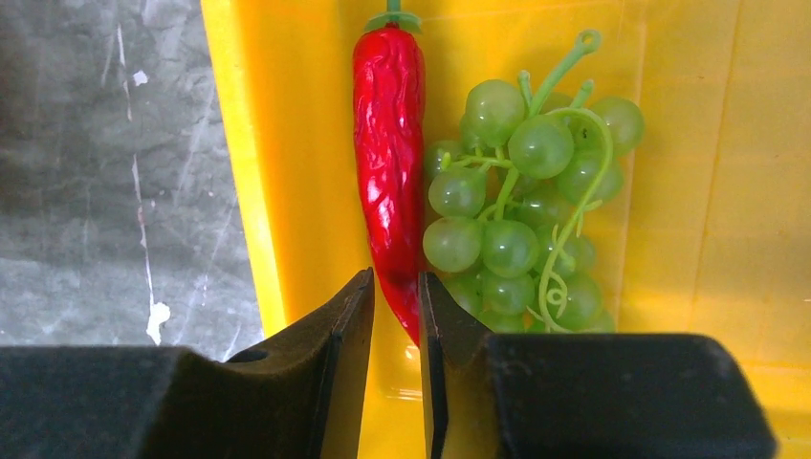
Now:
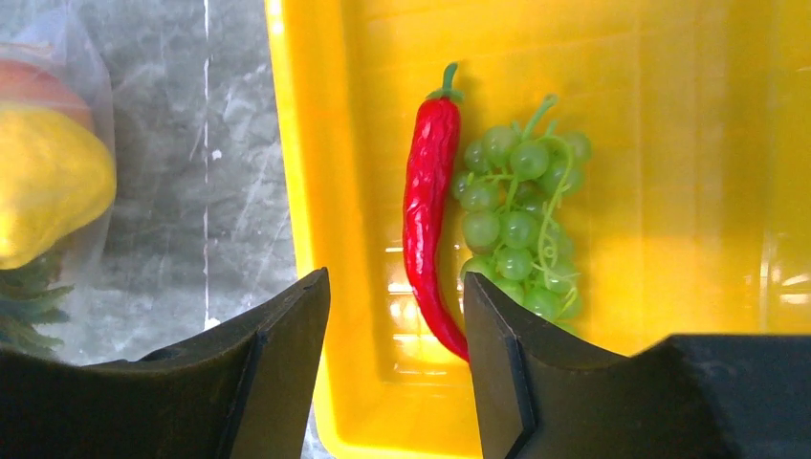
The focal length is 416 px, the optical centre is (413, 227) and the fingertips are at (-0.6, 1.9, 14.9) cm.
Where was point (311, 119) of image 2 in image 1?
[262, 16]
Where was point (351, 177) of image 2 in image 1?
[340, 119]
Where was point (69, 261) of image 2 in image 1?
out of view
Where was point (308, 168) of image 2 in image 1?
[259, 113]
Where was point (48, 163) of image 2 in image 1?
out of view
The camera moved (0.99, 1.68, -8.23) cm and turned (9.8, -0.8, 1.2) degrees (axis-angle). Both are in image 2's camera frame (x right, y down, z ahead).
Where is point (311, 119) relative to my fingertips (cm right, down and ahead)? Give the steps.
Match in image 1: (262, 16)
Lens distortion: small
Without the rotation = (262, 16) rotated by (-9.8, 0.8, -1.2) degrees = (275, 103)
Disparity in x = 275 - 311 = -36 px
Pixels from centre = 275 - 413 = -138 px
Depth = (focal length * move right - pixels from centre * move ahead) / disparity = (416 * 0.99 - (-138) * (-8.23)) / (-36) = (411.84 - 1135.74) / (-36) = -723.9 / (-36) = 20.1 cm
Right of the camera = (x - centre x) * depth / focal length = (311 - 413) * 20.1 / 416 = -4.9 cm
Down from the camera = (y - centre y) * depth / focal length = (119 - 227) * 20.1 / 416 = -5.2 cm
From the fingertips = (right, down, depth) - fingertips = (-4.9, -5.2, 20.1) - (-0.6, 1.9, 14.9) = (-4.3, -7.1, 5.2) cm
Is that point where the fingertips would close? no
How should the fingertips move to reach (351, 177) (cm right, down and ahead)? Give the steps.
Match in image 1: (340, 119)
Lens distortion: small
Without the rotation = (340, 119) rotated by (-9.8, 0.8, -1.2) degrees = (347, 194)
Disparity in y = 194 - 177 = 17 px
Pixels from centre = 194 - 227 = -33 px
Depth = (focal length * move down - pixels from centre * move ahead) / disparity = (416 * 1.68 - (-33) * (-8.23)) / 17 = (698.88 - 271.59) / 17 = 427.29 / 17 = 25.1 cm
Right of the camera = (x - centre x) * depth / focal length = (351 - 413) * 25.1 / 416 = -3.7 cm
Down from the camera = (y - centre y) * depth / focal length = (177 - 227) * 25.1 / 416 = -3.0 cm
From the fingertips = (right, down, depth) - fingertips = (-3.7, -3.0, 25.1) - (-0.6, 1.9, 14.9) = (-3.1, -4.9, 10.2) cm
Is that point where the fingertips would close? no
